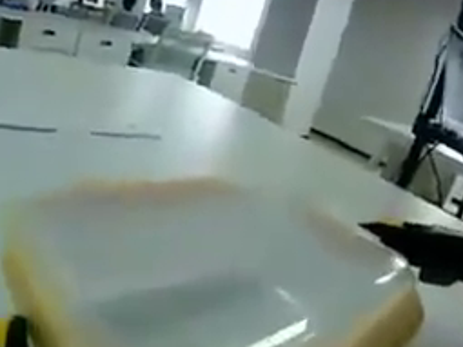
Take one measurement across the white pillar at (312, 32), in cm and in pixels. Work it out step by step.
Physical size ≈ 100.5 cm
Edge pixels: (266, 16), (338, 41)
Size in pixels = √((338 − 266)² + (41 − 16)²) = 76 px
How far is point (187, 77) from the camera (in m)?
2.95
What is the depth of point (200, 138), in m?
0.65
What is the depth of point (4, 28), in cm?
206.3
